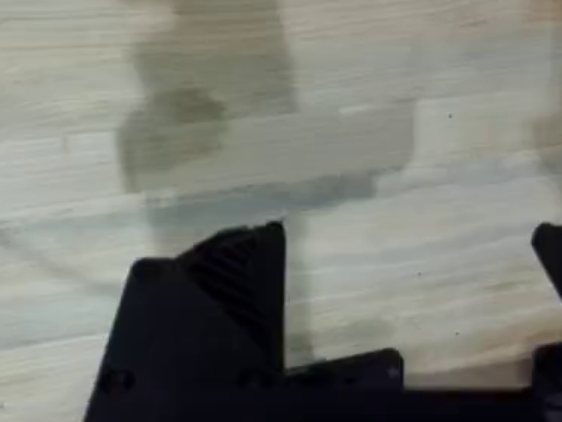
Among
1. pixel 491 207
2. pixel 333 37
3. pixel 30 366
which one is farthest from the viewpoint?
pixel 491 207

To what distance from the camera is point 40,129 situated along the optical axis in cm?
32.5

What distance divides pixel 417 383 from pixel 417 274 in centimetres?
10.1

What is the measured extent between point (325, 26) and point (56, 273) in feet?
0.765

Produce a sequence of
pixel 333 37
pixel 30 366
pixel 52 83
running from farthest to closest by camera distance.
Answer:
pixel 30 366 → pixel 333 37 → pixel 52 83

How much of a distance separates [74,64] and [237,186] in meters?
0.124

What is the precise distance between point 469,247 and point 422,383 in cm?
12.5

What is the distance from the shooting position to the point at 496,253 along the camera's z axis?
43.4cm

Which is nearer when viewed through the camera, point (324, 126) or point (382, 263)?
point (324, 126)

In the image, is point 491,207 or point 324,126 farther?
point 491,207

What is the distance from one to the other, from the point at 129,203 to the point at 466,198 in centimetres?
24.2

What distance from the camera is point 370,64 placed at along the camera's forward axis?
0.357 meters

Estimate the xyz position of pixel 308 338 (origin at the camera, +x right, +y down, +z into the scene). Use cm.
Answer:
(2.2, 9.6, 42.1)

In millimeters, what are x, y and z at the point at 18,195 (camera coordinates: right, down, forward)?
(-159, -9, 335)

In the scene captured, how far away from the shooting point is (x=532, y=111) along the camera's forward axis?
0.397 metres

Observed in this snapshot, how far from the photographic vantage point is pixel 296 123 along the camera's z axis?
0.360m

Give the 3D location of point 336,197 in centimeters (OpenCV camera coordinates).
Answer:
(3.9, -1.0, 38.5)

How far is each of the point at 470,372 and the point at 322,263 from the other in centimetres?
18.0

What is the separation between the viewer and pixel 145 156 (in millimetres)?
345

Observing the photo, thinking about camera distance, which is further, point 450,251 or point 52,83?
point 450,251

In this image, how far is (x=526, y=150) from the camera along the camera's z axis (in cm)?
40.7

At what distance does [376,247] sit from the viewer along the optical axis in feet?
1.335

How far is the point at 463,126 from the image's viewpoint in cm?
38.8
